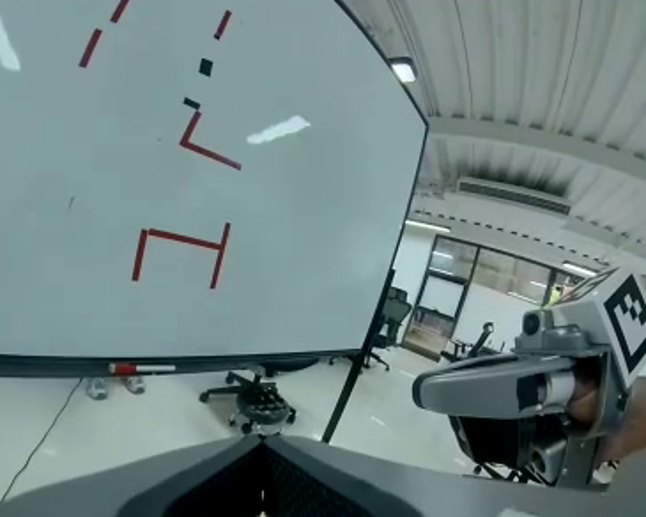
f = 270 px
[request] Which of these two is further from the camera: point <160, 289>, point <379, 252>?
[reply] point <379, 252>
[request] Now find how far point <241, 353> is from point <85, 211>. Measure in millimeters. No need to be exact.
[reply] 410 millimetres
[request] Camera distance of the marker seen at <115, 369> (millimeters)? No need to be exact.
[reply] 306 millimetres
